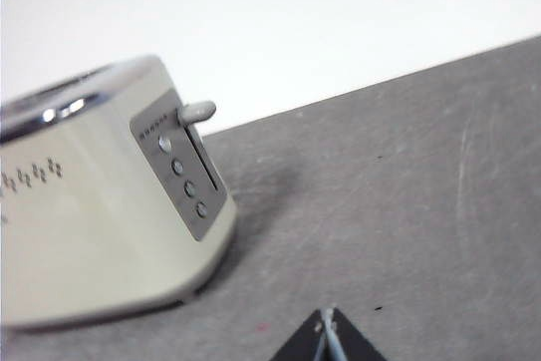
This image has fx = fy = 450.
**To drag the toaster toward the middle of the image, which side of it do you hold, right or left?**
right

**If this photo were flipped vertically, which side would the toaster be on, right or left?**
left

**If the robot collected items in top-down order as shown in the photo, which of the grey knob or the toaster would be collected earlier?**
the grey knob

